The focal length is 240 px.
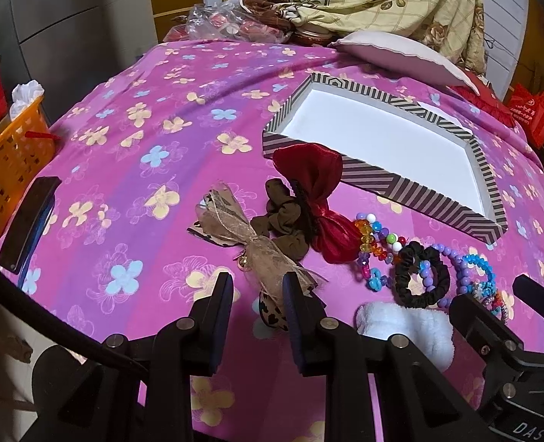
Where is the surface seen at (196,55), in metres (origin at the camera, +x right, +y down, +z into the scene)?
(-0.205, -0.461, 0.512)

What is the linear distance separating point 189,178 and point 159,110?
0.174 m

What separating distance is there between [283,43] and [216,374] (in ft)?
3.214

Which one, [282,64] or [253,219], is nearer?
[253,219]

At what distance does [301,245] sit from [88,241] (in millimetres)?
221

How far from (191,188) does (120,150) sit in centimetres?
14.8

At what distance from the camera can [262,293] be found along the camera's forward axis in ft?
0.563

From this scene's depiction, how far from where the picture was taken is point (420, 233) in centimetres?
21.8

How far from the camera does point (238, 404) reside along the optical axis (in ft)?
0.427

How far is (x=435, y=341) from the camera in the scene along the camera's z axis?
0.400 ft

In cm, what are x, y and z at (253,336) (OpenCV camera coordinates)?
(-1.3, 8.7, 16.1)

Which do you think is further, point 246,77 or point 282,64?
point 282,64

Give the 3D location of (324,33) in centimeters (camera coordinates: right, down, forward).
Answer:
(21.1, -70.2, 66.5)

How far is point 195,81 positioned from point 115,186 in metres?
0.307

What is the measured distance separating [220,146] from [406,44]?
0.563m

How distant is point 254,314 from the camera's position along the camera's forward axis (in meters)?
0.171

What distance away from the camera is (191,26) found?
0.589 metres

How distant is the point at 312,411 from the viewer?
0.420 ft

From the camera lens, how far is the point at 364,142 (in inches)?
11.60

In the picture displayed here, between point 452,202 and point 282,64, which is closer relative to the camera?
point 452,202

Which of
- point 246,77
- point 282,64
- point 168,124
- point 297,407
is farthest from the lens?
point 282,64

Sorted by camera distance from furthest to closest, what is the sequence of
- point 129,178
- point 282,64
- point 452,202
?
point 282,64 > point 129,178 > point 452,202

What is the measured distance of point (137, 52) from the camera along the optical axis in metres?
1.090
